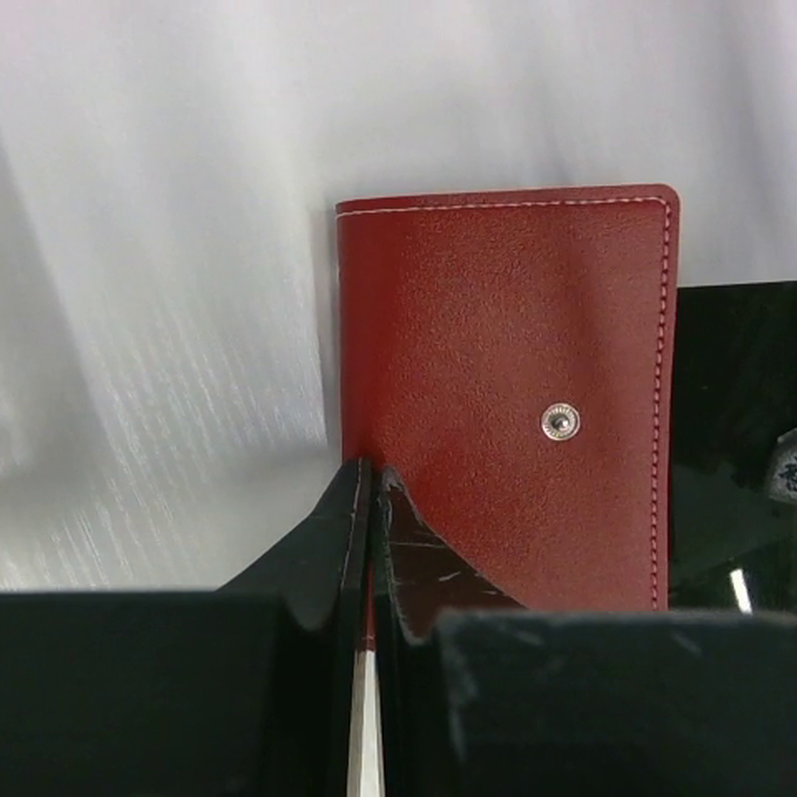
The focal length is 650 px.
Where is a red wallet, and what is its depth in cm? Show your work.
Pixel: (508, 316)
Edge pixels: (342, 397), (668, 397)
Size in pixels = 668 − 342 = 326 px
Physical size ≈ 7.4 cm
Distance from the camera = focal length × physical size / size in pixels = 650 × 7.4 / 326 = 14.8 cm
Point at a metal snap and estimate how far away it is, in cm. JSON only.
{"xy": [560, 422], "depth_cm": 14.7}
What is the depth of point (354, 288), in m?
0.14
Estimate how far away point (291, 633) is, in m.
0.04
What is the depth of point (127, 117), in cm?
13.6
